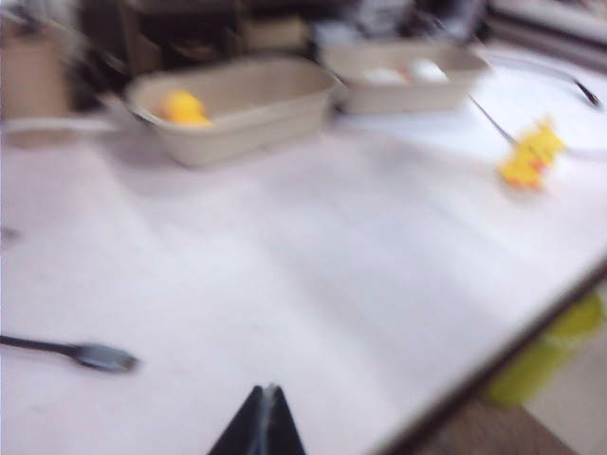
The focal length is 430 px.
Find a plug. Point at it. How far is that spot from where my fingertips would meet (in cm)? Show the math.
Where the fingertips would meet: pixel (269, 401), depth ≈ 9.5 cm
Plug: pixel (95, 356), depth ≈ 21.9 cm
Ahead = object depth − fingertip depth = 21.9 − 9.5 = 12.4 cm
Right of the fingertips ≈ -10.0 cm
Down from the fingertips ≈ 2.7 cm
Total distance = √(ahead² + right² + down²) = √(12.4² + (-10.0)² + 2.7²) = 16.2 cm
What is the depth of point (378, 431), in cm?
20.4
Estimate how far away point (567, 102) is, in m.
0.523
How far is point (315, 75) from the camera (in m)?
0.438
